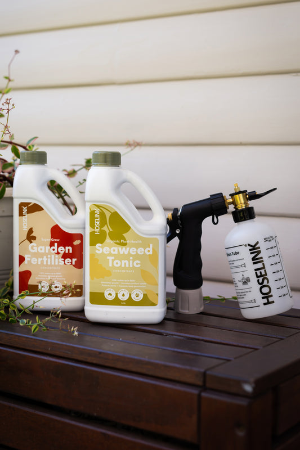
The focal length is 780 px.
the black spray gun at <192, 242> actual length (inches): 8.6
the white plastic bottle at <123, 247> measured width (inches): 4.7
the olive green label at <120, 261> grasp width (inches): 4.2
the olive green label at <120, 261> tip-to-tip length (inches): 6.2
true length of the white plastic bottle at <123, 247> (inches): 10.0
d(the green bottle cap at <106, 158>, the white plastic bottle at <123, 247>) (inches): 5.3
